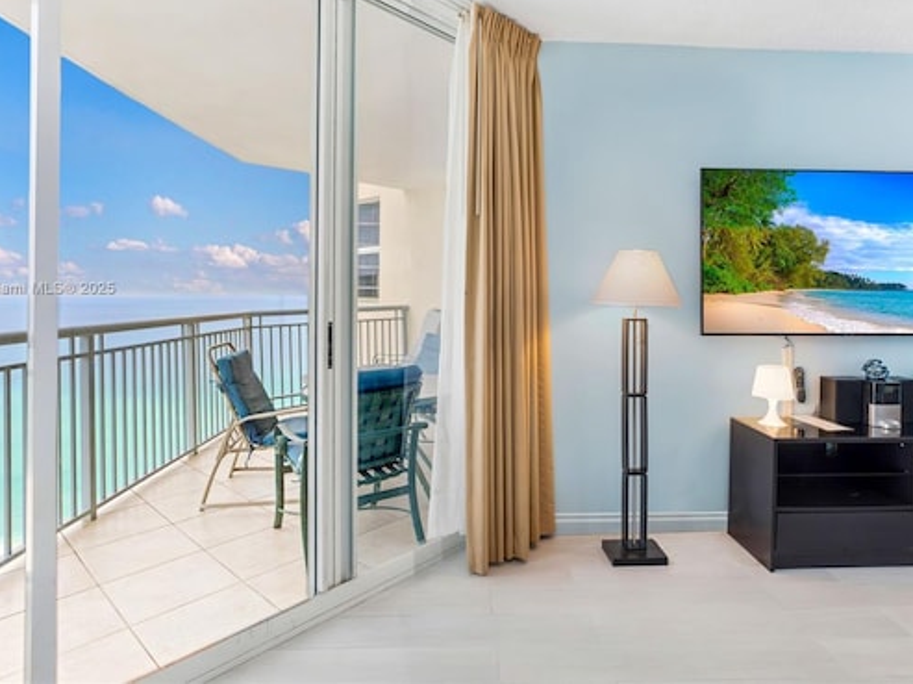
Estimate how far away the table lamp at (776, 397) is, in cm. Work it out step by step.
Edges: (772, 364), (772, 428)
Real size ~ 29.7 cm
Apparent size = 428 - 364 = 64 px
Focal length ~ 620 px
Depth = focal length * real size / apparent size = 620 * 29.7 / 64 = 287.7 cm
